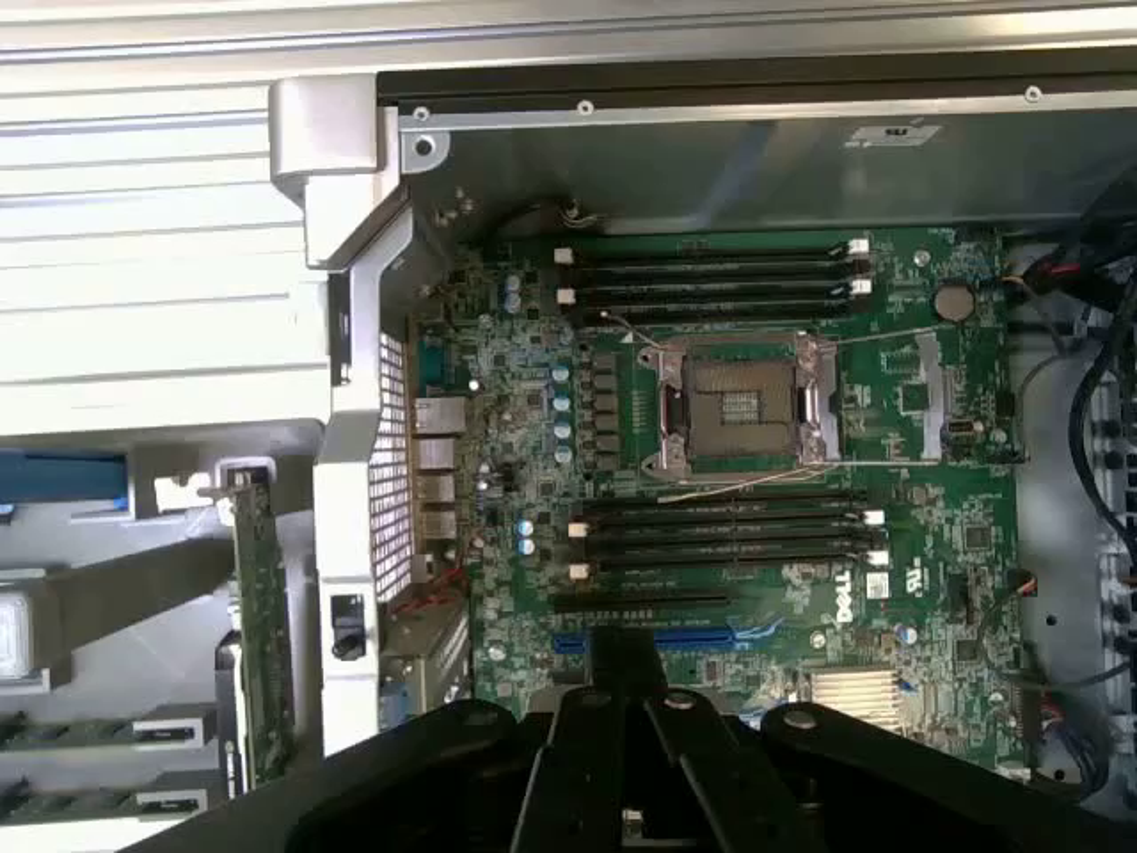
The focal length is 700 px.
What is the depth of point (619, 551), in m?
0.356
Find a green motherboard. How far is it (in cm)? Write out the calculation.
Pixel: (850, 613)
Edge pixels: (455, 512), (1015, 499)
Span in the image = √((1015 - 455)² + (512 - 499)²) = 560 px
True span ≈ 28.7 cm
Depth = focal length × true span / span in the image = 700 × 28.7 / 560 = 35.9 cm
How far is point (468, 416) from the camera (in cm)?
33.3
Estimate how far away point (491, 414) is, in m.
0.360
